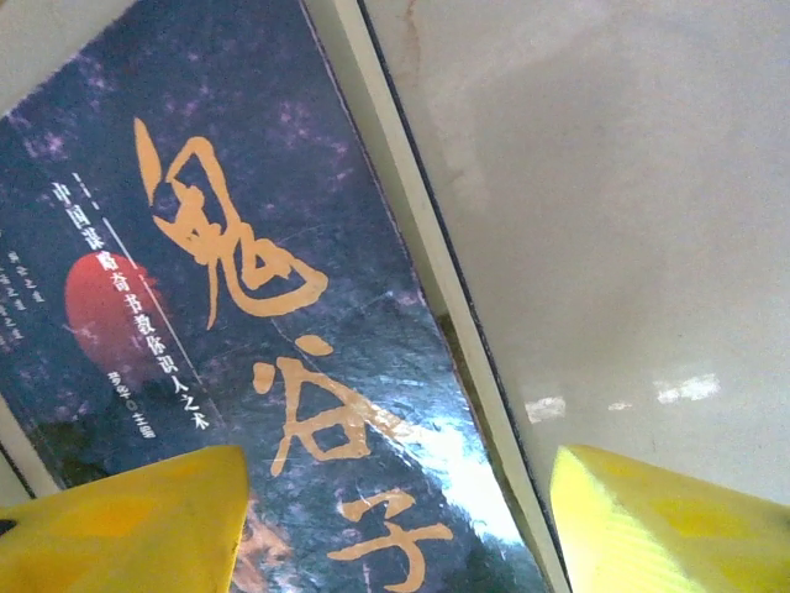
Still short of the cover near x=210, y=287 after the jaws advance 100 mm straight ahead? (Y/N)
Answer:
N
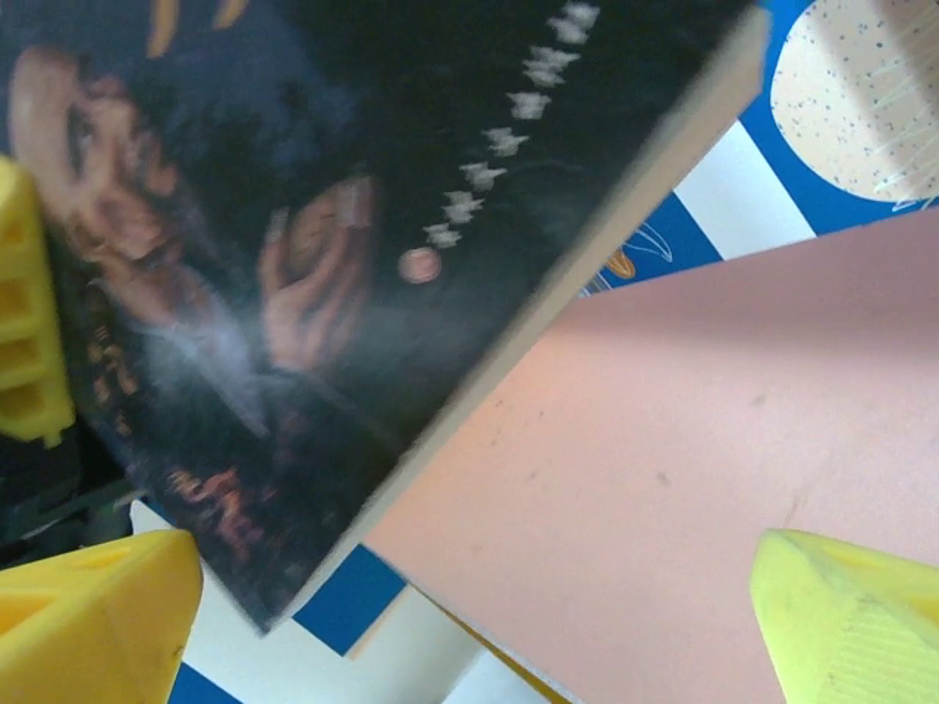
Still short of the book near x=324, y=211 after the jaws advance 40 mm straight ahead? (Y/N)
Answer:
N
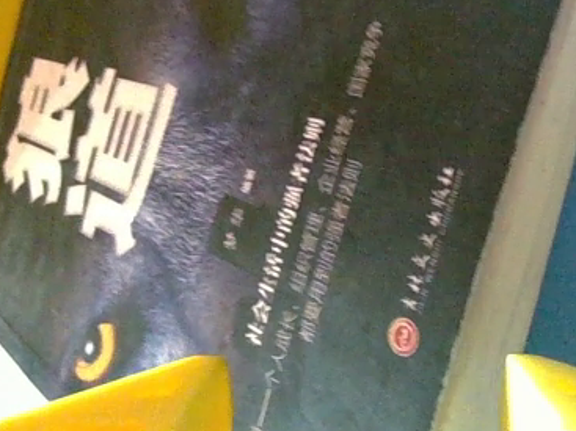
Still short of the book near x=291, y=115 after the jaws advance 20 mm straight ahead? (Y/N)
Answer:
Y
